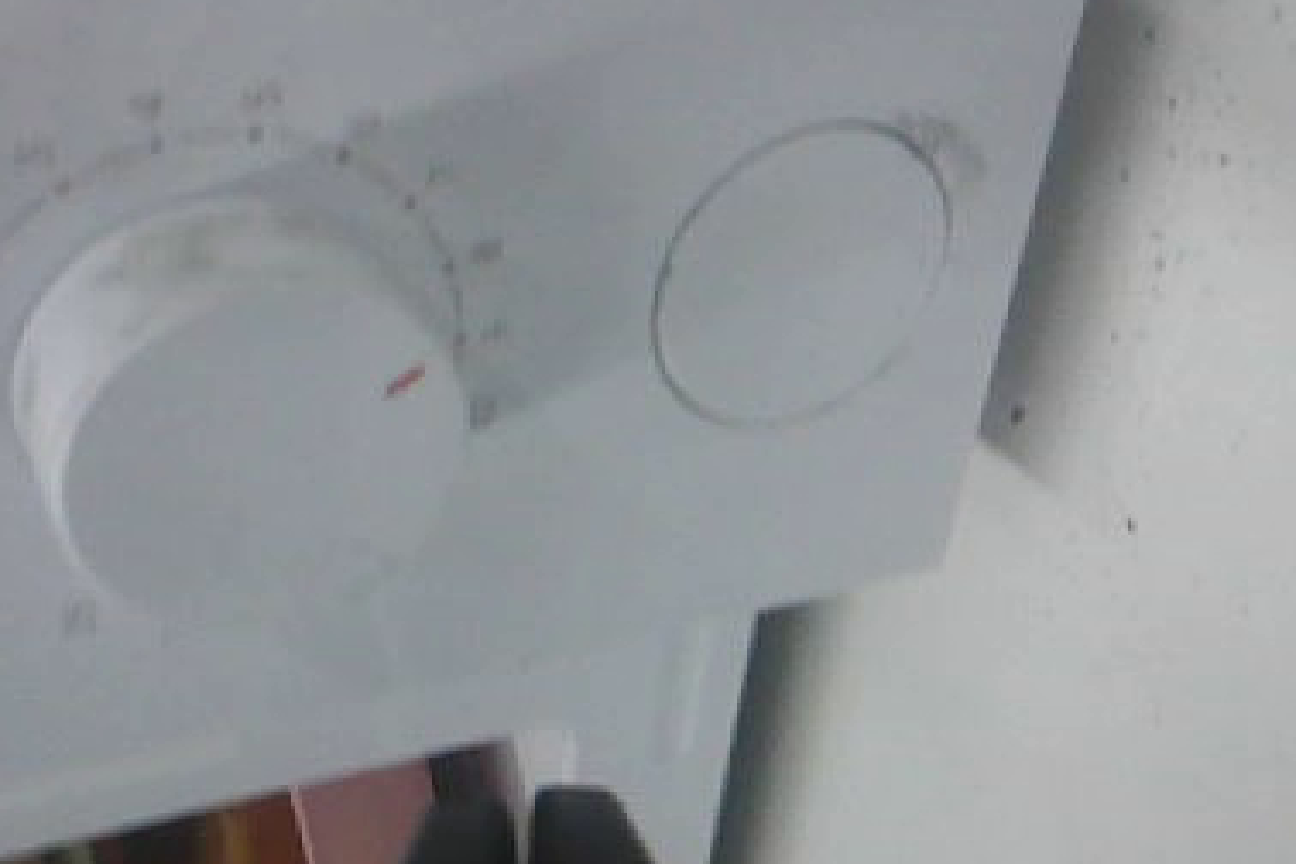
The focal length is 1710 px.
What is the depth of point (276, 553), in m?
0.150
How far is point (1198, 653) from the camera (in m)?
0.188
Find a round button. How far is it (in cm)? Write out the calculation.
Location: (797, 282)
Edges: (725, 423), (874, 125)
Size in the image = sqrt((874 - 725)**2 + (423 - 125)**2) = 333 px
Physical size ~ 3.4 cm
Distance from the camera = focal length * physical size / size in the image = 1710 * 3.4 / 333 = 17.5 cm
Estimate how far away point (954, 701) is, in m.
0.229
